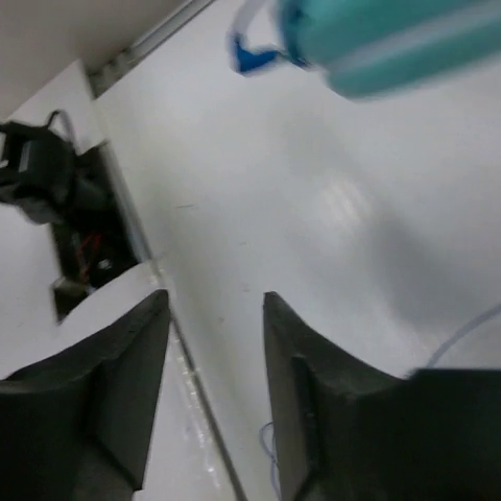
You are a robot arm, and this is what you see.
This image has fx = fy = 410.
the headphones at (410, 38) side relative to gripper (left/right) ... right
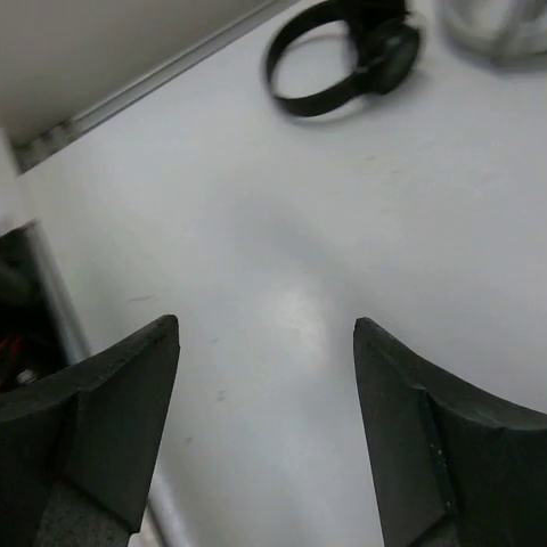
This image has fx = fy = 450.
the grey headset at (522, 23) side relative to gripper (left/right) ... right
